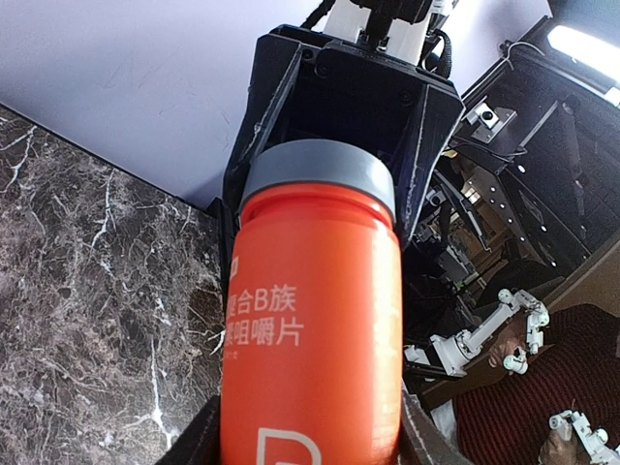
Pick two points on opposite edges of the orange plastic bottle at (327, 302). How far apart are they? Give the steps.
Actual size ≈ 4.4 cm
Edges: (229, 302), (400, 302)
Apparent size = 400 − 229 = 171 px
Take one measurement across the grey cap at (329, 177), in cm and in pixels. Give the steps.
Actual size ≈ 4.2 cm
Edges: (250, 171), (392, 182)
Apparent size = √((392 − 250)² + (182 − 171)²) = 142 px
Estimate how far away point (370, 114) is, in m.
0.157
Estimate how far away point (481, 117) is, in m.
0.696
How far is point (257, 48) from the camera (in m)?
0.128
